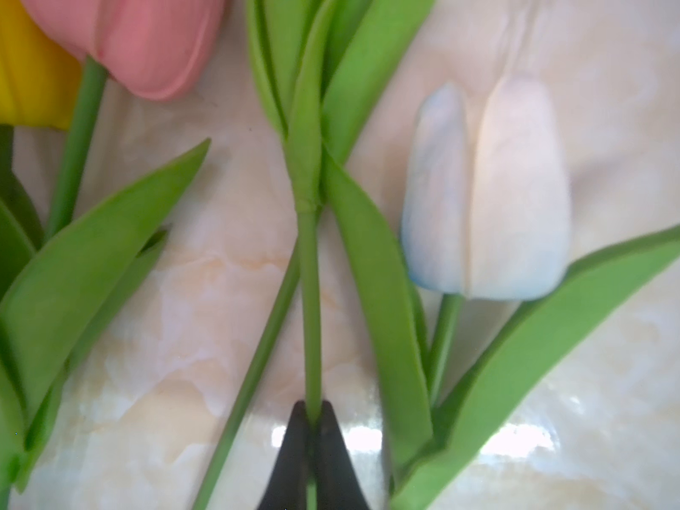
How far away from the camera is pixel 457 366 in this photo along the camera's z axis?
9.4 cm

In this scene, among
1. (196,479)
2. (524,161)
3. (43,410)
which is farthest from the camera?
(196,479)

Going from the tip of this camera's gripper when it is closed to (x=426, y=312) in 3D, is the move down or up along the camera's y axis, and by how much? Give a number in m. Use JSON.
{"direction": "up", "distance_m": 0.034}

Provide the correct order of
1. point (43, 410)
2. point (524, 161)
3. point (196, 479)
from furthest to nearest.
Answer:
point (196, 479)
point (43, 410)
point (524, 161)

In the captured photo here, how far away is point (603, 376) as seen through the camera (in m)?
0.10

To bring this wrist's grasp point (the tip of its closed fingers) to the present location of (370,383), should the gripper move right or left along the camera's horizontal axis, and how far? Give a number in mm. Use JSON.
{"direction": "right", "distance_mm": 20}

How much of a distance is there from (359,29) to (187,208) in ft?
0.22

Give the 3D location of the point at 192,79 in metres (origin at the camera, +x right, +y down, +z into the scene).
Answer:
(-0.037, -0.041, 0.068)

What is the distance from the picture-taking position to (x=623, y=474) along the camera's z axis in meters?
0.10

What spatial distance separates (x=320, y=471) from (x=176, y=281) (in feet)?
0.22

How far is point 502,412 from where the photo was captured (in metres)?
0.08

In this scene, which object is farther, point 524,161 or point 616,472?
point 616,472

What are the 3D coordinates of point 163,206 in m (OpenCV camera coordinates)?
(-0.047, -0.012, 0.072)

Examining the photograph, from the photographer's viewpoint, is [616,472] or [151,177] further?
[616,472]

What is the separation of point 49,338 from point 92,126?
0.178ft

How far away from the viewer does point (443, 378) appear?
95mm

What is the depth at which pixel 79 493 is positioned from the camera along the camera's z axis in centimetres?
10.1

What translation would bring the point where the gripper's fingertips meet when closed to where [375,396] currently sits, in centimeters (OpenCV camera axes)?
(2.2, -0.7, 0.2)

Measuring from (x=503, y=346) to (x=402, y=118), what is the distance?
2.46 inches

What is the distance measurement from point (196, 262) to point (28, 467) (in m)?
0.08

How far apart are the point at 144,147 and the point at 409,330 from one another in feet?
0.30

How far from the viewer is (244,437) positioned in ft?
0.32

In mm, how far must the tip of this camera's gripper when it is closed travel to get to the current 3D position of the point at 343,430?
13

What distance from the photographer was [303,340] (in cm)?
9.2

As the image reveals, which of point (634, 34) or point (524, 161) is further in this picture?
point (634, 34)

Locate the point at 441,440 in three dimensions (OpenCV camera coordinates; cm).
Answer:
(2.7, 4.7, 8.1)

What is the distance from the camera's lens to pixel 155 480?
3.96 inches
